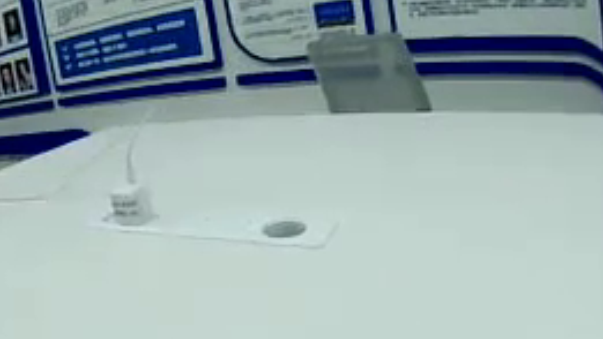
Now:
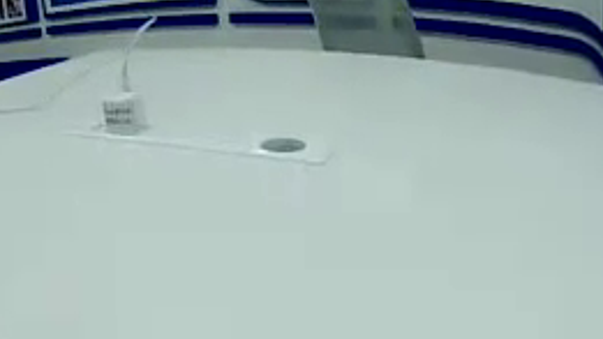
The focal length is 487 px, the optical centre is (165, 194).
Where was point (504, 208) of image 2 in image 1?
[500, 275]
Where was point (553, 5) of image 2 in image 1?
[551, 32]
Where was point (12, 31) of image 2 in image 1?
[25, 104]
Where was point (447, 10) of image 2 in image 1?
[448, 51]
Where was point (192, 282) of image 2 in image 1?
out of view
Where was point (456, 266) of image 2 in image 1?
out of view
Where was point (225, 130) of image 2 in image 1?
[230, 214]
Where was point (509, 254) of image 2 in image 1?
[501, 326]
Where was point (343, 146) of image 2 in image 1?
[343, 223]
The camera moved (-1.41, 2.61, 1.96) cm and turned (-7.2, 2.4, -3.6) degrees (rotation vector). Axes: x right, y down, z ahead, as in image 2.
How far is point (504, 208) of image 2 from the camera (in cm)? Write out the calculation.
Same point in image 1: (500, 275)
Lens distortion: too large to triangulate
Depth by eye ≈ 28.1 cm
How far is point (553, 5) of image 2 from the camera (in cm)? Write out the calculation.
Same point in image 1: (551, 32)
Lens distortion: too large to triangulate
Depth by eye ≈ 137.2 cm
